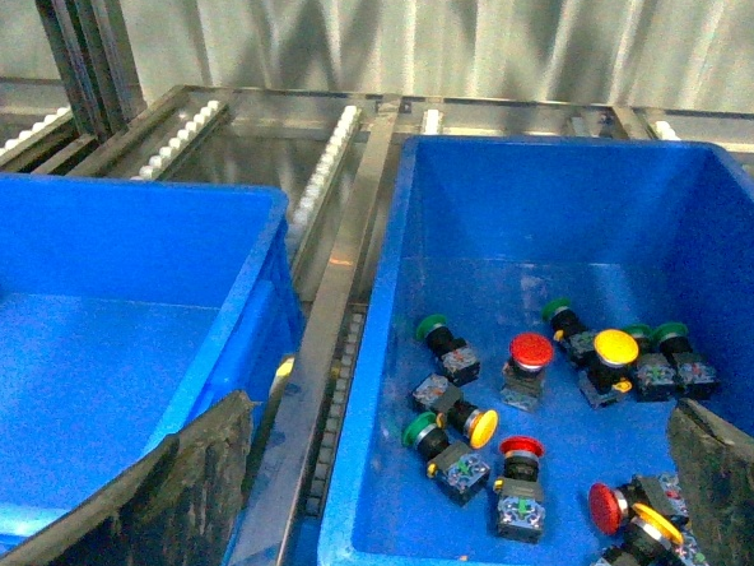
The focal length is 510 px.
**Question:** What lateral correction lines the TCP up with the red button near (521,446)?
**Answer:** Right 0.091 metres.

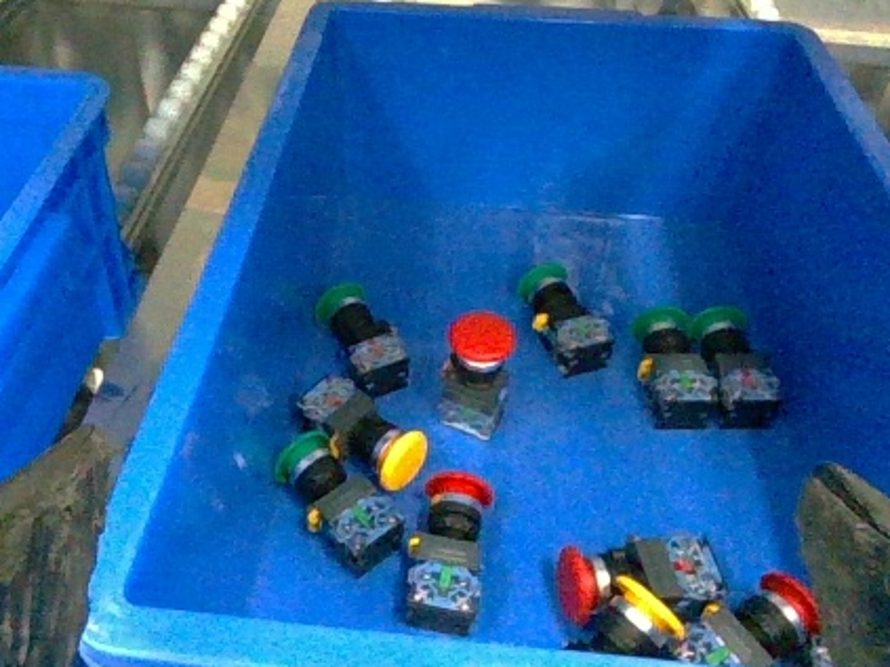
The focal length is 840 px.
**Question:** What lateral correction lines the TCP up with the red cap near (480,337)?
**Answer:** Right 0.057 metres.

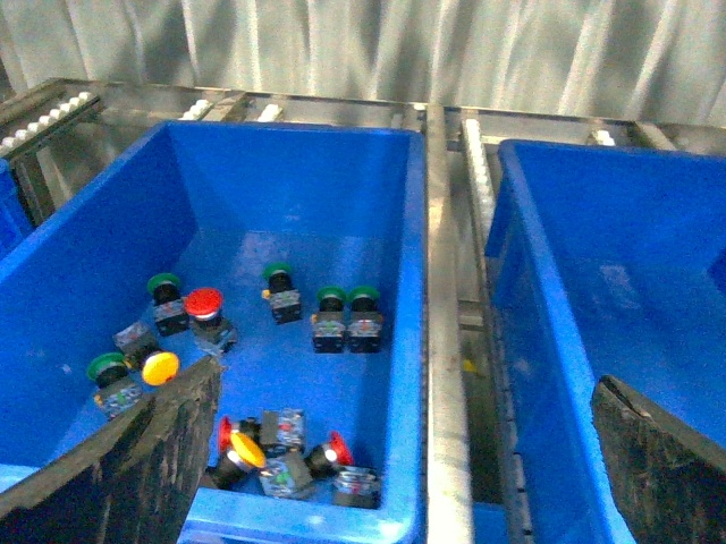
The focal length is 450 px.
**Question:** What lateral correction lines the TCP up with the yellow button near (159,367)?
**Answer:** Left 0.222 metres.

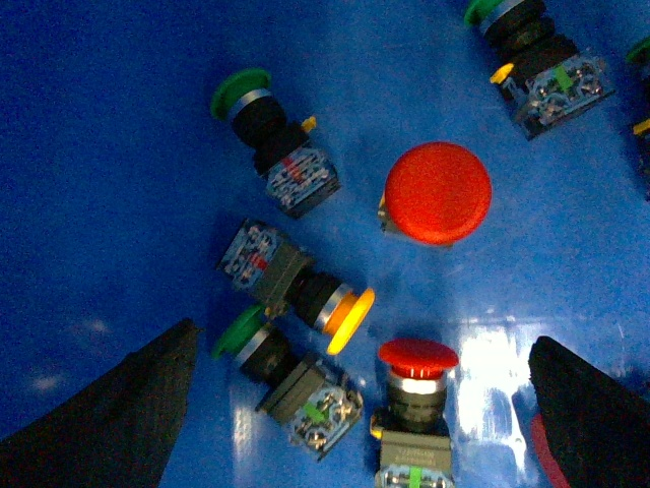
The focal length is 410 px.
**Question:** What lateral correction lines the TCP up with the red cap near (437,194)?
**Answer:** Right 0.030 metres.

